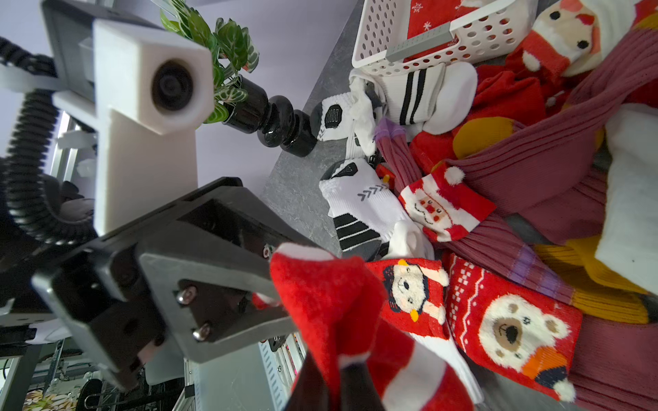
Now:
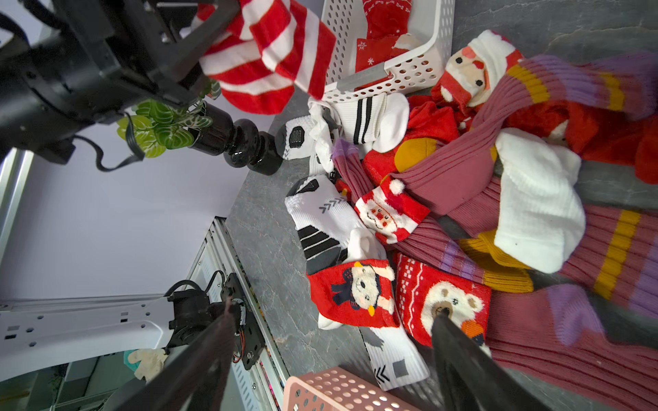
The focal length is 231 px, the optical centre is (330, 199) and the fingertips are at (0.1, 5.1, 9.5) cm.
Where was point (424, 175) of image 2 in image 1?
[493, 163]
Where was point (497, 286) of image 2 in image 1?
[591, 310]
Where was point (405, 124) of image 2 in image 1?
[470, 101]
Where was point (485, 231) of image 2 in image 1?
[577, 238]
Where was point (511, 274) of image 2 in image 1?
[615, 298]
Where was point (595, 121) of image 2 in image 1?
out of view
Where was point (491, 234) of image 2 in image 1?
[589, 244]
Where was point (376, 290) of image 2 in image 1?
[423, 294]
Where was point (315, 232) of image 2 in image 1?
[353, 221]
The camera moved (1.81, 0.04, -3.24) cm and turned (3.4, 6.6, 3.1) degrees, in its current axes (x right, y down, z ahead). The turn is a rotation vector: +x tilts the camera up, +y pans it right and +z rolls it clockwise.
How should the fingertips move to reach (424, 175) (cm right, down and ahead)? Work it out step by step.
In image 1: (493, 163)
Lens distortion: small
Without the rotation = (493, 163) rotated by (-3.4, -6.6, -3.1) degrees = (453, 172)
Disparity in x = 453 - 424 = 29 px
Pixels from centre = 453 - 330 = 123 px
Depth = (focal length * move right - pixels from centre * move ahead) / disparity = (231 * 1.81 - 123 * (-3.24)) / 29 = (418.11 - (-398.52)) / 29 = 816.63 / 29 = 28.2 cm
Right of the camera = (x - centre x) * depth / focal length = (424 - 330) * 28.2 / 231 = 11.5 cm
Down from the camera = (y - centre y) * depth / focal length = (175 - 199) * 28.2 / 231 = -2.9 cm
Offset = (right, down, depth) - fingertips = (11.5, -2.9, 28.2) - (0.1, 5.1, 9.5) = (11.4, -8.0, 18.7) cm
Between the fingers? no
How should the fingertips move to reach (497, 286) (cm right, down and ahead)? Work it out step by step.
In image 1: (591, 310)
Lens distortion: small
Without the rotation = (591, 310) rotated by (-3.4, -6.6, -3.1) degrees = (548, 301)
Disparity in x = 548 - 497 = 51 px
Pixels from centre = 548 - 330 = 218 px
Depth = (focal length * move right - pixels from centre * move ahead) / disparity = (231 * 1.81 - 218 * (-3.24)) / 51 = (418.11 - (-706.32)) / 51 = 1124.43 / 51 = 22.0 cm
Right of the camera ≈ 15.9 cm
Down from the camera ≈ 7.7 cm
Offset = (right, down, depth) - fingertips = (15.9, 7.7, 22.0) - (0.1, 5.1, 9.5) = (15.8, 2.6, 12.5) cm
Between the fingers? no
